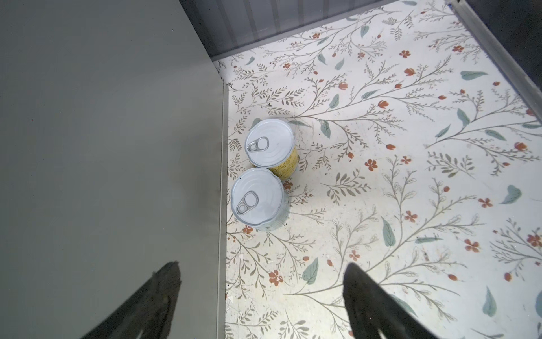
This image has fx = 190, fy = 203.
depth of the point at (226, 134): 37.4 cm
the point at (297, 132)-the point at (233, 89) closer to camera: the point at (297, 132)
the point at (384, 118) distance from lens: 30.6 cm
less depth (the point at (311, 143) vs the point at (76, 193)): the point at (76, 193)
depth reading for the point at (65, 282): 10.7 cm
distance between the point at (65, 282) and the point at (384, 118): 39.2 cm
